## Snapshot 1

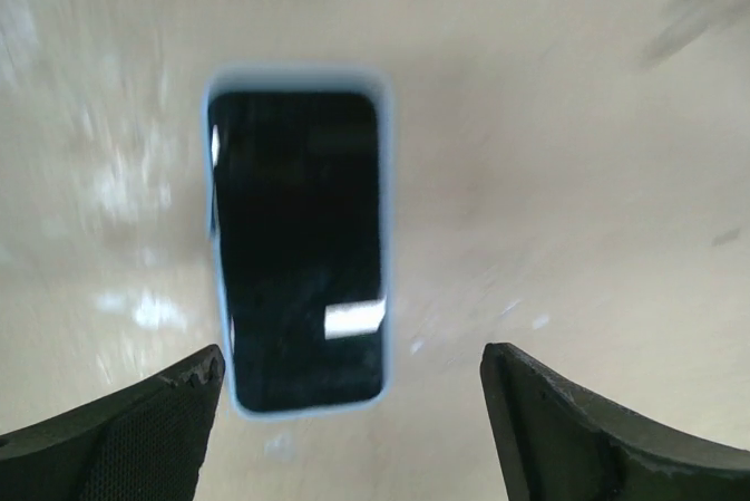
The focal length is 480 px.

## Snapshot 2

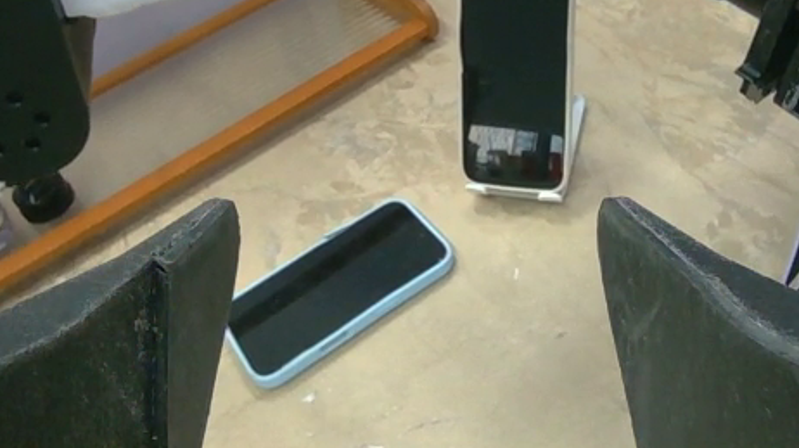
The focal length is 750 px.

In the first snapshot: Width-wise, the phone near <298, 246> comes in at 3 inches.
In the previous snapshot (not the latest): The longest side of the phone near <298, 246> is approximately 6 inches.
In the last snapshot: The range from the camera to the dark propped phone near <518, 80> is 19 inches.
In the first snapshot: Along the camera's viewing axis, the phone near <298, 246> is 8 inches out.
